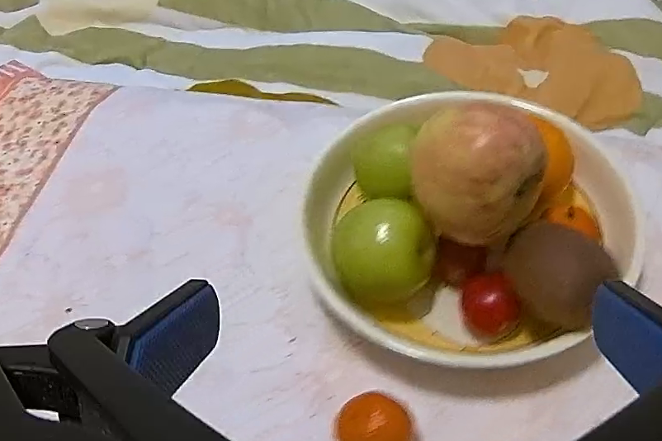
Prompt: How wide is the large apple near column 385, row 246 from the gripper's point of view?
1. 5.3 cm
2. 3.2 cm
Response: 1

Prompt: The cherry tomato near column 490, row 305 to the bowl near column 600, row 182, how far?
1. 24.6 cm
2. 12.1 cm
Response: 2

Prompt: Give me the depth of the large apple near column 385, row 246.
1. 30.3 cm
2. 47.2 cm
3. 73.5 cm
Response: 1

